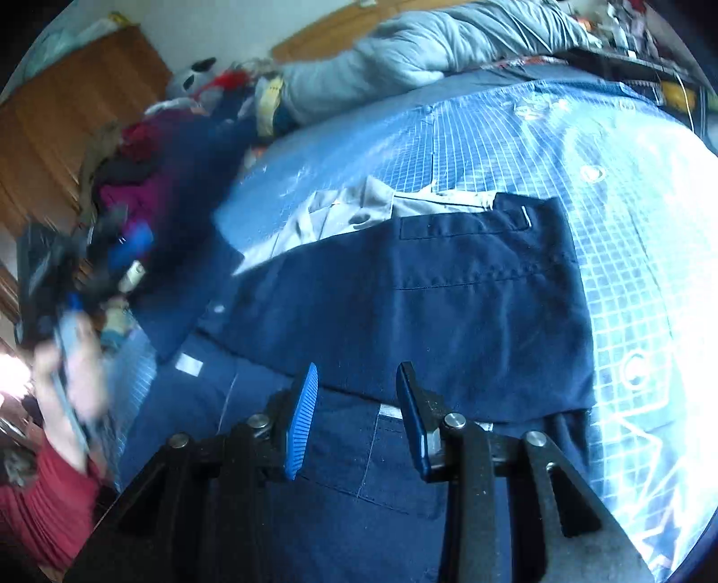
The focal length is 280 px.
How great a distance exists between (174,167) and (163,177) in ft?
0.243

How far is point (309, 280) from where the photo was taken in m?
0.306

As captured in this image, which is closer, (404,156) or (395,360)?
(395,360)

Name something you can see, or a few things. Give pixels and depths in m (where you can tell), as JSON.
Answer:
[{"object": "bed", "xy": [628, 224]}, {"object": "navy shorts", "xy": [426, 292], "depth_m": 0.225}]

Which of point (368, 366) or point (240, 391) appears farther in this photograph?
point (240, 391)

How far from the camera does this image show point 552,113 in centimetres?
33.3

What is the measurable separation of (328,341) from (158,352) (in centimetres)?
35.5

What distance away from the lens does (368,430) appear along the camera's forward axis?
179 mm

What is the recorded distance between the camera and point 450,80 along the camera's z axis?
2.321ft

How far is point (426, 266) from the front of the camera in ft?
0.796

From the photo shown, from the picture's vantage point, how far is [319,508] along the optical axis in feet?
0.503

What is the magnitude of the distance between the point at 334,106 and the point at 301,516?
1.211 metres

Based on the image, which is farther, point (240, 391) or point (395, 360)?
point (240, 391)

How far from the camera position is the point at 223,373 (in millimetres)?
286

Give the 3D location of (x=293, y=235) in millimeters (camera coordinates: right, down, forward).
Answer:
(-98, -97, 398)

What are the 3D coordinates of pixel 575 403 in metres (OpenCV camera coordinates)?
(0.129, 0.062, 0.118)

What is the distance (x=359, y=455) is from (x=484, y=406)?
91 mm

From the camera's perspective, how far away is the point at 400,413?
17.7 centimetres
